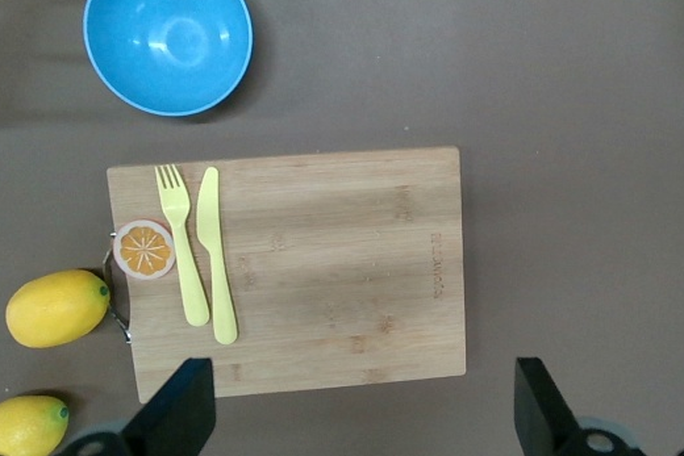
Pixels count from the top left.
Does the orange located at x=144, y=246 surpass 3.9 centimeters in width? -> Yes
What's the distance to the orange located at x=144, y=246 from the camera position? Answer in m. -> 0.474 meters
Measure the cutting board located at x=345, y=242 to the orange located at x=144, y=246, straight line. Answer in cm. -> 18.7 centimeters
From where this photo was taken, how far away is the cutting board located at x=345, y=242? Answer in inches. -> 19.5 inches
